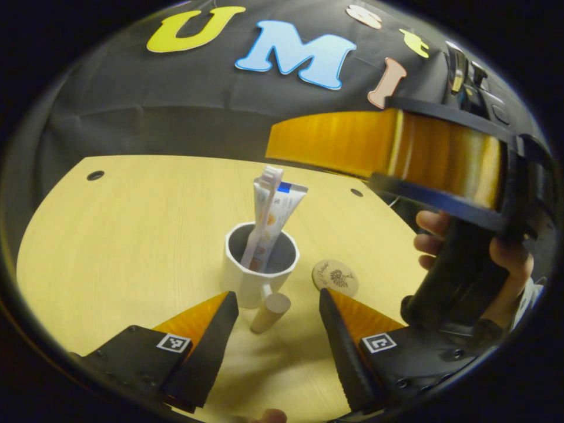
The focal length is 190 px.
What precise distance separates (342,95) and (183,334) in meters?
0.796

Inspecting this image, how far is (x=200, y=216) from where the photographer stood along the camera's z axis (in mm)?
358

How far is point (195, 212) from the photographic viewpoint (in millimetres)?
361

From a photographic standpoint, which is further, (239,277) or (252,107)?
(252,107)

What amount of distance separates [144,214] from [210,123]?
0.417 metres

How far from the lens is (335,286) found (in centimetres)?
31.2

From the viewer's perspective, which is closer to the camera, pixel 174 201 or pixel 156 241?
pixel 156 241

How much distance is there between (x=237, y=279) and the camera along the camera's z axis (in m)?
0.194

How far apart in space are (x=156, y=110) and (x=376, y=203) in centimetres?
92.9

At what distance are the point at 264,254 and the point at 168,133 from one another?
604 millimetres

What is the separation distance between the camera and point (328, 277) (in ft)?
1.081

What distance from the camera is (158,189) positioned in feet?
1.243

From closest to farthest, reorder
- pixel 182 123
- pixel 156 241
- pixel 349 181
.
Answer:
pixel 156 241 → pixel 182 123 → pixel 349 181

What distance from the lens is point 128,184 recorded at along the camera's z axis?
0.355m

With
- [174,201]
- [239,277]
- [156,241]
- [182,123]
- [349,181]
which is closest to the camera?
[239,277]

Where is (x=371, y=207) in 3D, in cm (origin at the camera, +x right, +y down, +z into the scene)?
(34.6, -1.9, 66.8)

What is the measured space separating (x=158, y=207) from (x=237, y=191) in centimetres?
20.6

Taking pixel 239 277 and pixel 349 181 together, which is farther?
pixel 349 181

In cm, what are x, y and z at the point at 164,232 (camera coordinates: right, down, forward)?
(-21.3, 4.3, 29.1)

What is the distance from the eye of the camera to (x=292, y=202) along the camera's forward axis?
19.0 cm

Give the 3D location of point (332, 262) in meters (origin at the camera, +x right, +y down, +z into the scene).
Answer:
(0.104, 0.120, 0.366)

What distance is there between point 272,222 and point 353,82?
2.322 feet

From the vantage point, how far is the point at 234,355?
169mm
